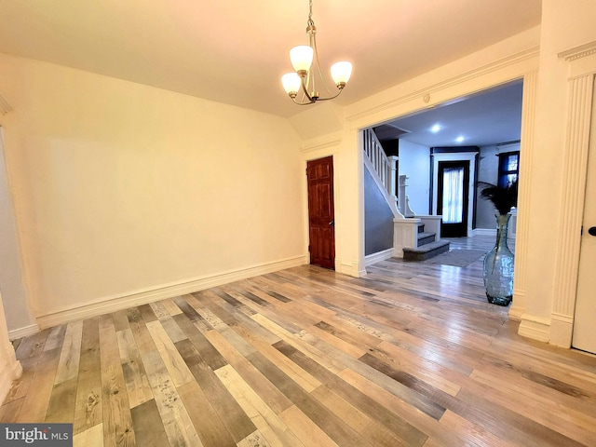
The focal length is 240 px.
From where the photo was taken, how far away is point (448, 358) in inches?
79.0

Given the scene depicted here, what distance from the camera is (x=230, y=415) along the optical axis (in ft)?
5.06

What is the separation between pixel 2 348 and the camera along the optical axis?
1.85 metres

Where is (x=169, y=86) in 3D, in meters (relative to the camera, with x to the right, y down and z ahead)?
(-1.79, -1.93, 3.35)

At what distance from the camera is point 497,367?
1896 mm

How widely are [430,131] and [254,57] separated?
5542mm

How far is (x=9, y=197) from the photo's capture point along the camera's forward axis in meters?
2.53

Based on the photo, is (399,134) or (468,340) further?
(399,134)

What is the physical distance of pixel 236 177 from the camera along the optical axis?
419cm

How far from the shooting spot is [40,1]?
190 cm

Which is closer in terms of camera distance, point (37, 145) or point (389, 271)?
point (37, 145)

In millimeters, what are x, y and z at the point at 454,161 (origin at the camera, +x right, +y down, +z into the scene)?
(5452, -2152, 8305)

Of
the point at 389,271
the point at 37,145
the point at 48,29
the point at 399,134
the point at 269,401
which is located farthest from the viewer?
the point at 399,134

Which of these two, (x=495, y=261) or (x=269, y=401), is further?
(x=495, y=261)

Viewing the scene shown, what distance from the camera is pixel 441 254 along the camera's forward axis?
5.73 metres

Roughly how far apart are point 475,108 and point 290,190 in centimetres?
410

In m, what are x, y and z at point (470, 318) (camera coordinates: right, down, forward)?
(1.92, 1.05, 2.66)

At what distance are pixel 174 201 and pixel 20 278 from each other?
1789 millimetres

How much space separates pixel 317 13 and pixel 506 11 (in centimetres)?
170

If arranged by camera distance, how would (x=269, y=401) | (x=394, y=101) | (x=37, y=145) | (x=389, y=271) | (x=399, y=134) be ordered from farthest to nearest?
(x=399, y=134), (x=389, y=271), (x=394, y=101), (x=37, y=145), (x=269, y=401)

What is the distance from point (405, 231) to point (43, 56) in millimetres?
6325

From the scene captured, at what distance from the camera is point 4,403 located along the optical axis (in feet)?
5.51

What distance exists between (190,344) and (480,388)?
7.99 feet
